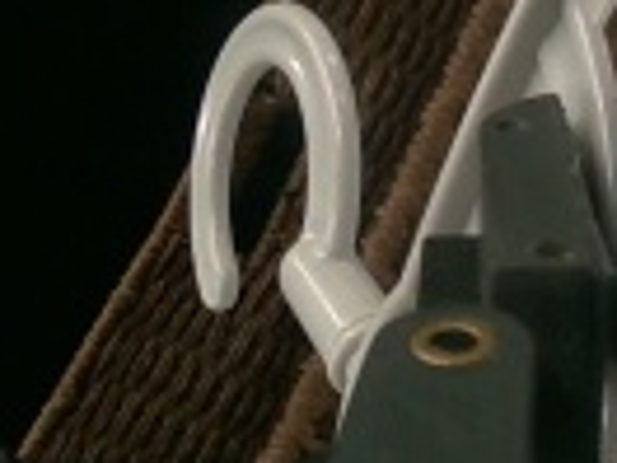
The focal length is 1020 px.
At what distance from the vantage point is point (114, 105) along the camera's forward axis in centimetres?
111.0

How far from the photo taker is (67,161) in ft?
3.625

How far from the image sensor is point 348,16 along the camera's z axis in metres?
0.522

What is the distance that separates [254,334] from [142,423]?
0.219 feet

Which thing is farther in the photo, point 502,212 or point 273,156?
point 273,156

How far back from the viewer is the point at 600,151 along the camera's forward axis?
0.337 ft

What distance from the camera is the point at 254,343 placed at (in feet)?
1.744

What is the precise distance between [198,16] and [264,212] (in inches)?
24.67

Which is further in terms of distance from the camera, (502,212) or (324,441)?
(324,441)

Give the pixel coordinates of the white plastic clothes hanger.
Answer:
(539, 72)

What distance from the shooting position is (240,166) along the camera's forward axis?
534mm

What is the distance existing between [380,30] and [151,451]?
0.238m

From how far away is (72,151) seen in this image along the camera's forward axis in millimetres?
1106

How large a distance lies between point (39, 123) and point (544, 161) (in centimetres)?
104.1

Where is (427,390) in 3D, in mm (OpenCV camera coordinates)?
(8, 10, 68)

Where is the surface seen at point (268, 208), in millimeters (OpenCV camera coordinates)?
(-18, -13, 543)

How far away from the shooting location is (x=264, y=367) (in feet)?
1.750
